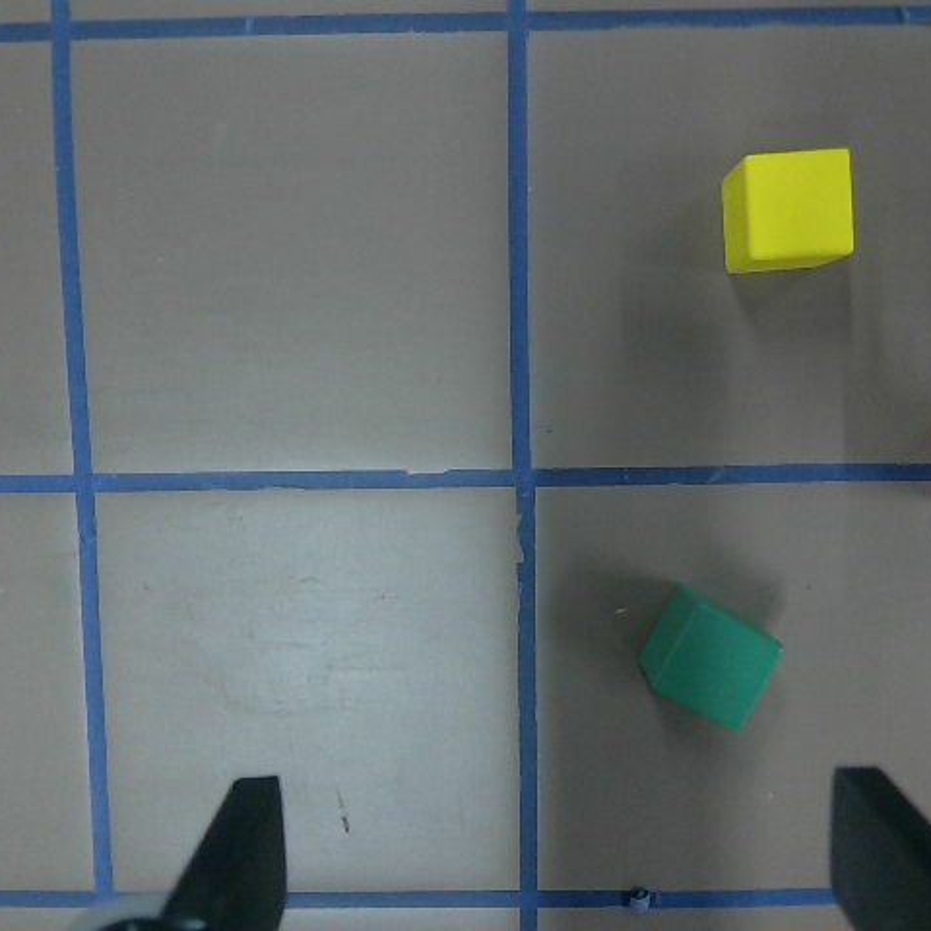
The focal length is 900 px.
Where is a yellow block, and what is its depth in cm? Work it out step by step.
Pixel: (788, 202)
Opposite edges: (724, 214), (852, 206)
Span in pixels = sqrt((852 - 724)^2 + (214 - 206)^2) = 128 px
Actual span: about 5.9 cm
Distance from the camera = focal length * actual span / span in pixels = 900 * 5.9 / 128 = 41.5 cm
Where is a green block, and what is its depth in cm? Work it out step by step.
Pixel: (710, 660)
Opposite edges: (654, 629), (763, 688)
Span in pixels = sqrt((763 - 654)^2 + (688 - 629)^2) = 124 px
Actual span: about 6.0 cm
Distance from the camera = focal length * actual span / span in pixels = 900 * 6.0 / 124 = 43.5 cm
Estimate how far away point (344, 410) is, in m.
0.478
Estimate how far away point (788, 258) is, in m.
0.431
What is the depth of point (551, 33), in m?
0.461
